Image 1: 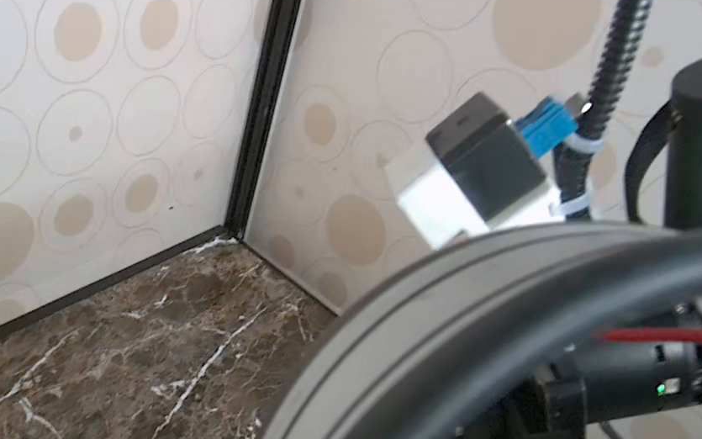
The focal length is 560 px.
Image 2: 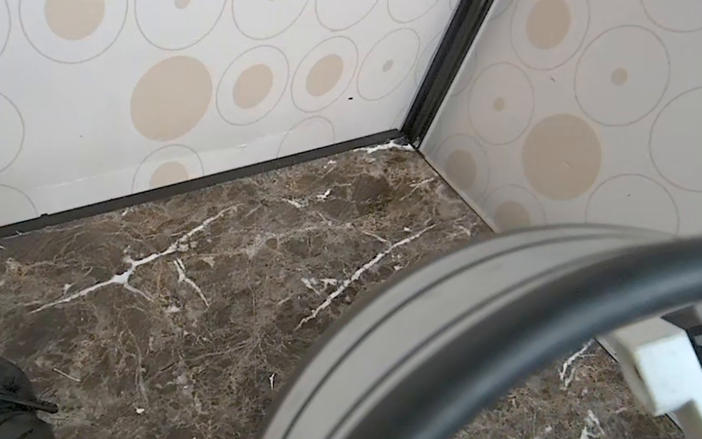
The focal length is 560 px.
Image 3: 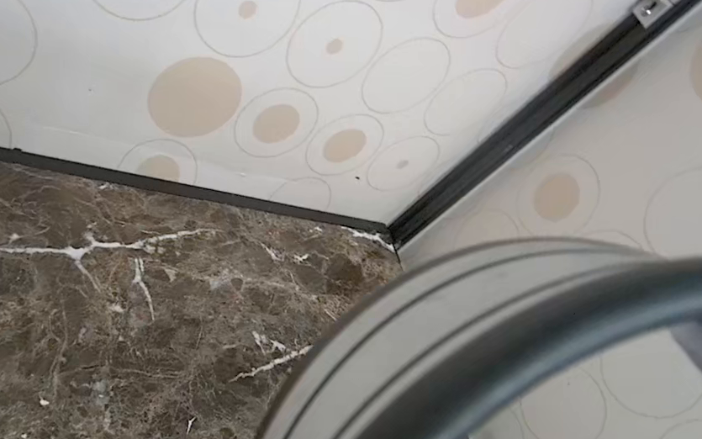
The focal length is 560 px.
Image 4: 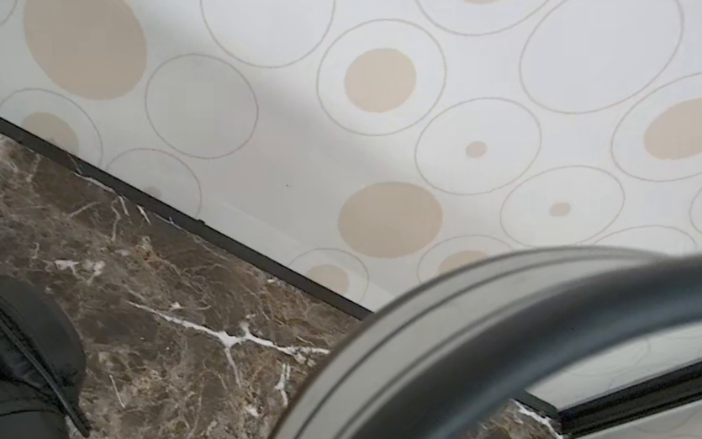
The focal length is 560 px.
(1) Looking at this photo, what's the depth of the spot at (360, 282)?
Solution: The depth is 0.677 metres.
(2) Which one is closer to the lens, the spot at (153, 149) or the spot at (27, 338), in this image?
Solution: It looks like the spot at (27, 338) is nearer.
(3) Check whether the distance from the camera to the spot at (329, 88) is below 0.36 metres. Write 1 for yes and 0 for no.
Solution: 0
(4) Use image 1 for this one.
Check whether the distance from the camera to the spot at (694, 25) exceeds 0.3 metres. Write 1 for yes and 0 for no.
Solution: 1
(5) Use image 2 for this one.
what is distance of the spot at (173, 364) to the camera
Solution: It's roughly 0.530 metres from the lens.
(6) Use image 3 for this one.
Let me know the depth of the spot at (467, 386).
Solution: Its depth is about 0.061 metres.
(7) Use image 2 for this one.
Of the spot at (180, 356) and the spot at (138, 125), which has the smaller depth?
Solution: The closer one is the spot at (180, 356).
